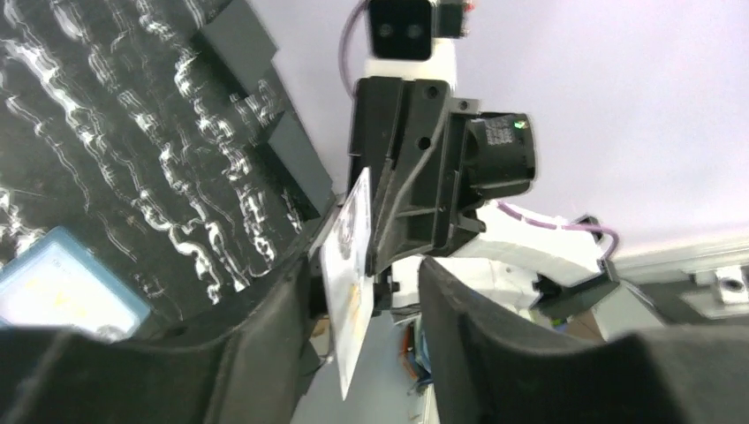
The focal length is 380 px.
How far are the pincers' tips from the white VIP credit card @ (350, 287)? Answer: 0.013 meters from the fingertips.
